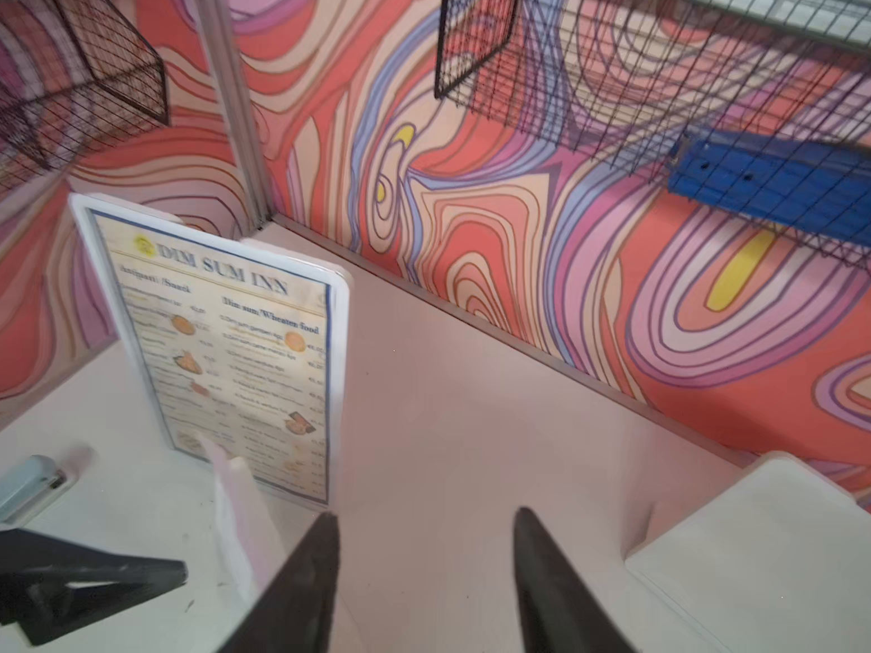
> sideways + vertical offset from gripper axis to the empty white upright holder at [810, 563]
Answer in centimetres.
right 32.7 and down 23.3
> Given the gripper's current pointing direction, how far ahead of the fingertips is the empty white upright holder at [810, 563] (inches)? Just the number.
5.6
